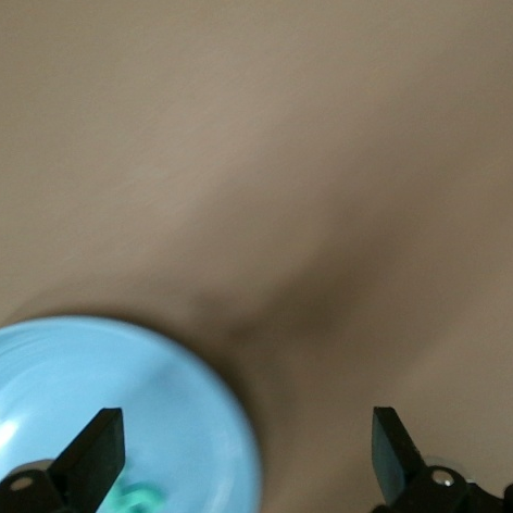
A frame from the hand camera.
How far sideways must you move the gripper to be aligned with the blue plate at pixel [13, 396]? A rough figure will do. left by 14 cm
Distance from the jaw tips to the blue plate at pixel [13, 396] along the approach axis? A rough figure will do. 7 cm
